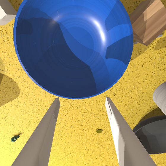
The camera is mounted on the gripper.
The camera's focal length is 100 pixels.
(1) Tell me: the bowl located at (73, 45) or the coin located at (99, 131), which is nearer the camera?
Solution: bowl
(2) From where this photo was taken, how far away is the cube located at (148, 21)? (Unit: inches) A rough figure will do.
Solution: 5
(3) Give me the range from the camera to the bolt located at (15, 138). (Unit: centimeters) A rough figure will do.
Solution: 33
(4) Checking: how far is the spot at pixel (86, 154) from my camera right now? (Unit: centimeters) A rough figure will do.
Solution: 40
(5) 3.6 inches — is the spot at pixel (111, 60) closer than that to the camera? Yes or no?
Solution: no
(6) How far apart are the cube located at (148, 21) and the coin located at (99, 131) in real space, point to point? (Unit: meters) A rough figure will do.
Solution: 0.29
